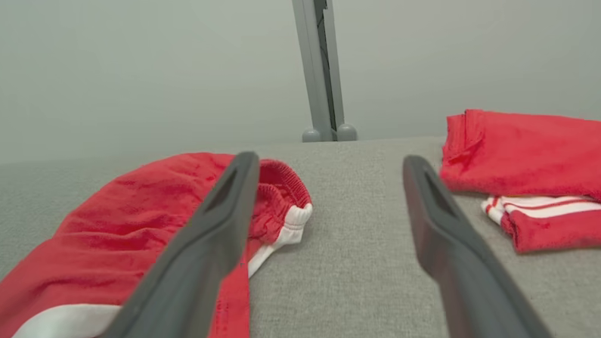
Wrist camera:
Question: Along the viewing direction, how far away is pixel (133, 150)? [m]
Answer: 0.843

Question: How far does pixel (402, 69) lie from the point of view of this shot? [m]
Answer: 0.632

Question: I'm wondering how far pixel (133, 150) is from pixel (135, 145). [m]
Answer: 0.017

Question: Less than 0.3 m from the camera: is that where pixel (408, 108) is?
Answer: No.

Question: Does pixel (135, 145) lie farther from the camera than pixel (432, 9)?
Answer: Yes.

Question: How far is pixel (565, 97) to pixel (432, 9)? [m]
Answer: 0.287

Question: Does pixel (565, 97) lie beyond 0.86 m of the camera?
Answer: No.

